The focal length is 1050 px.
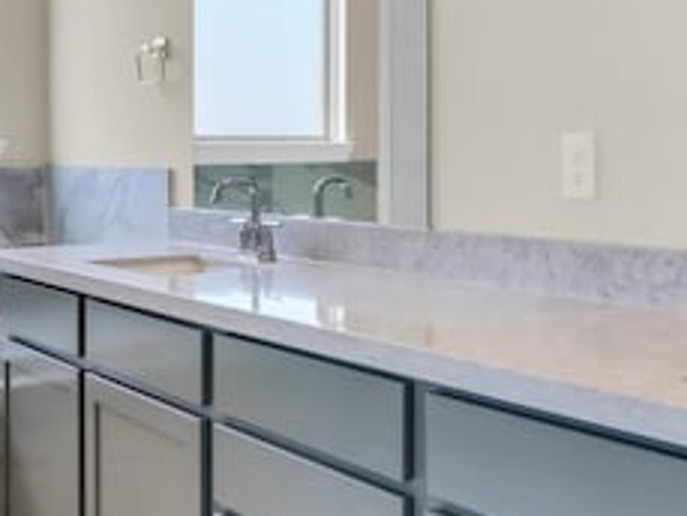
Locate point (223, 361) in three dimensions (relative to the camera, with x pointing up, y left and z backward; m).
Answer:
(-0.17, 0.20, -1.83)

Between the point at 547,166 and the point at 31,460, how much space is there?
1499 millimetres

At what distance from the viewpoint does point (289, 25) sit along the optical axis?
267 cm

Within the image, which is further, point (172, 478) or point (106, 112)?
point (106, 112)

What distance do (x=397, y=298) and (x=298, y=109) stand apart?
0.90 m

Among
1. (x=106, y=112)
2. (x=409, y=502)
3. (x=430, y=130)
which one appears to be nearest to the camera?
(x=409, y=502)

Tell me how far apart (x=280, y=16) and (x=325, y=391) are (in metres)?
1.40

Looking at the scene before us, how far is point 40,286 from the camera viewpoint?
258 cm

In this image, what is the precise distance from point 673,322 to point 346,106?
3.61 ft

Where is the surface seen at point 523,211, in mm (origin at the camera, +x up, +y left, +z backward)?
(90, -347, -1985)

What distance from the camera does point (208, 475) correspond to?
75.1 inches

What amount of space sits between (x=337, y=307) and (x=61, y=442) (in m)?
1.02

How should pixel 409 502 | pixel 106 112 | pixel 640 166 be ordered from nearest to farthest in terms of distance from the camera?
pixel 409 502
pixel 640 166
pixel 106 112

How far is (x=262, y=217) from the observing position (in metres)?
2.71

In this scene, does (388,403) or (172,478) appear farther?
(172,478)

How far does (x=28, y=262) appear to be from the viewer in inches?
104

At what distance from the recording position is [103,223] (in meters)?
3.53

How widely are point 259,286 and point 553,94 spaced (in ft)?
2.27

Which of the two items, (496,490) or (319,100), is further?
(319,100)

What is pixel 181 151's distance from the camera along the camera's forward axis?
10.1 feet

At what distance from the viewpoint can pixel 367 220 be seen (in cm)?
237

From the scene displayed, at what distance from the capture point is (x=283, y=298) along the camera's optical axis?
6.27 feet

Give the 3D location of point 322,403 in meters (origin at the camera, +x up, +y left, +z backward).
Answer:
(-0.21, 0.03, -1.58)
